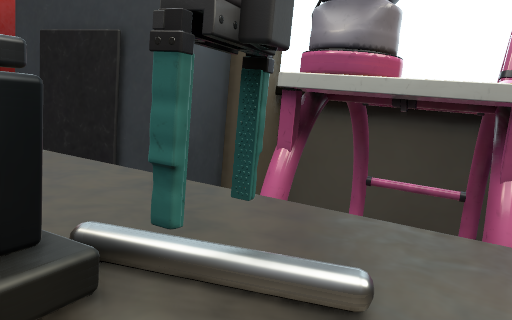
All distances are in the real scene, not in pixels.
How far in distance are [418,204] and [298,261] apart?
1.418 meters

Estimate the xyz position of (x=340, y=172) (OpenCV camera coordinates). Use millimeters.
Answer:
(357, 53, 1664)

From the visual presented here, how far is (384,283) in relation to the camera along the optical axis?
0.973 ft

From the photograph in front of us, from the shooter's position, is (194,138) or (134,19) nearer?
(134,19)

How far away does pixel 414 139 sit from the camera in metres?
1.520

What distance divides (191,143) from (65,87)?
21.00 inches

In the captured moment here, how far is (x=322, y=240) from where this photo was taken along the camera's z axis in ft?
1.245

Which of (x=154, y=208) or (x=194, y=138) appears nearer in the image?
(x=154, y=208)

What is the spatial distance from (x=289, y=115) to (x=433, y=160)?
1.029 meters

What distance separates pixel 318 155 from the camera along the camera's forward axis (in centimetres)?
170.1

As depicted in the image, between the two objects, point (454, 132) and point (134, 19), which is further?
point (454, 132)

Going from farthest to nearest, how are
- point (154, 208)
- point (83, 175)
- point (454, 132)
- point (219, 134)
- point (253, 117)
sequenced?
point (219, 134)
point (454, 132)
point (83, 175)
point (253, 117)
point (154, 208)

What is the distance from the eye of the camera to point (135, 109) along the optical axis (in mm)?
1379

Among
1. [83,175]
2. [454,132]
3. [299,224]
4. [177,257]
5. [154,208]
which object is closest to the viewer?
[154,208]

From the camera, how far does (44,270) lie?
209mm

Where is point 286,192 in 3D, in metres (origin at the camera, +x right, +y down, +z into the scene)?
(0.052, 0.055, 0.666)

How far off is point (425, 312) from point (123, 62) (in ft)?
4.399

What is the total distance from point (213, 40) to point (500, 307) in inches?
10.49

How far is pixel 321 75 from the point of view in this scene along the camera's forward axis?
2.059 ft

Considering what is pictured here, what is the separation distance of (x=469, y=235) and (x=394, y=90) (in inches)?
31.81

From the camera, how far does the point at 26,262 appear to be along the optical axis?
0.212 m

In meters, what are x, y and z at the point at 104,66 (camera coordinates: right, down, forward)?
(-0.539, -0.333, 1.400)

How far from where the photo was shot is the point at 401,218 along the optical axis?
61.75 inches
